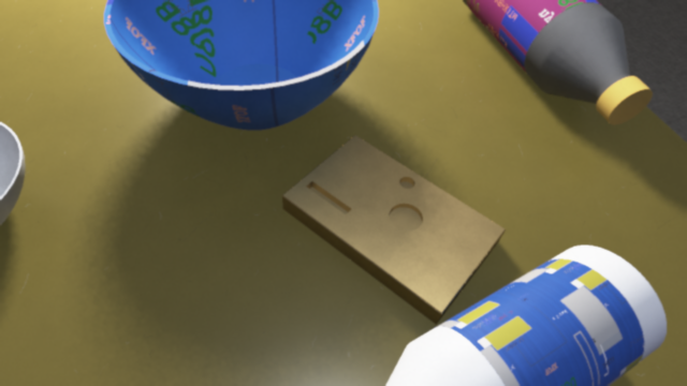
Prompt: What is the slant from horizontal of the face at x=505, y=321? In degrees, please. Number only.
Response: 25

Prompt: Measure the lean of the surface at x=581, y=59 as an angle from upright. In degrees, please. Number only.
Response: 32

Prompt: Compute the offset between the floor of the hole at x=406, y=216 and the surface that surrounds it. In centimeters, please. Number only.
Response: 0.4

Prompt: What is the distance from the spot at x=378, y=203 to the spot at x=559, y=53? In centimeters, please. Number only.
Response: 16.7

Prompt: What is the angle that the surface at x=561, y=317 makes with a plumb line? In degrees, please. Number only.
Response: 88

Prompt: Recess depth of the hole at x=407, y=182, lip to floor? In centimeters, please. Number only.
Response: 0.5

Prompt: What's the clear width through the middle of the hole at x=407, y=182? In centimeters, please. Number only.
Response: 0.9

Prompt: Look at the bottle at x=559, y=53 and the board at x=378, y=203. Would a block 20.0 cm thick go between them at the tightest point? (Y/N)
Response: N

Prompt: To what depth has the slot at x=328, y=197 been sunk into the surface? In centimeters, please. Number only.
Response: 0.6

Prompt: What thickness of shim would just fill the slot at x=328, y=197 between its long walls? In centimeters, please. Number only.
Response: 0.5

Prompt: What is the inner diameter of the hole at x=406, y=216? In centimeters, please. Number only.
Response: 1.9

